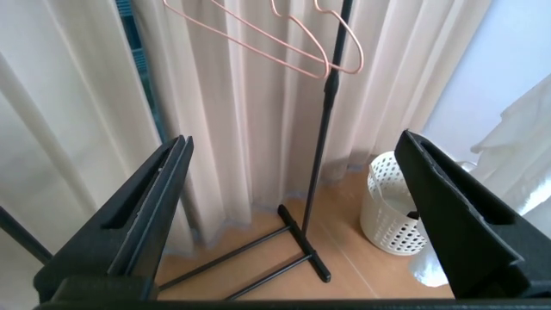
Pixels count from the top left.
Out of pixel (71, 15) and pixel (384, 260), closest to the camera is pixel (71, 15).
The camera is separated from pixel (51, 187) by 75.2 cm.
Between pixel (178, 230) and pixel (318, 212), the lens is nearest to pixel (178, 230).
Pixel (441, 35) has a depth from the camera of 115.1 cm.
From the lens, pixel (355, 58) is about 100.9 cm away.
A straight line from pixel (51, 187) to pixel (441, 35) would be 146.9 cm long.
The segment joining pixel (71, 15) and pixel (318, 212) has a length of 120.1 cm.
